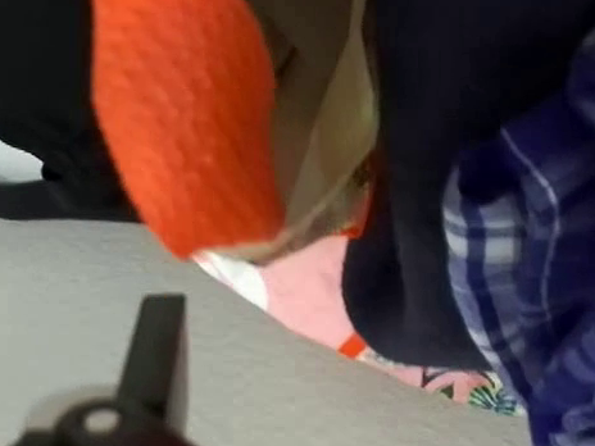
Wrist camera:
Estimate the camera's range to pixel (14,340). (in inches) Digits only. 26.7
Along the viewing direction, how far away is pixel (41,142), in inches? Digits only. 23.8
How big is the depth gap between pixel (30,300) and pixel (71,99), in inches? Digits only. 5.2
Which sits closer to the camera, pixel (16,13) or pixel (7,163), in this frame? pixel (16,13)
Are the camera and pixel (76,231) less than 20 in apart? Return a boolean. False
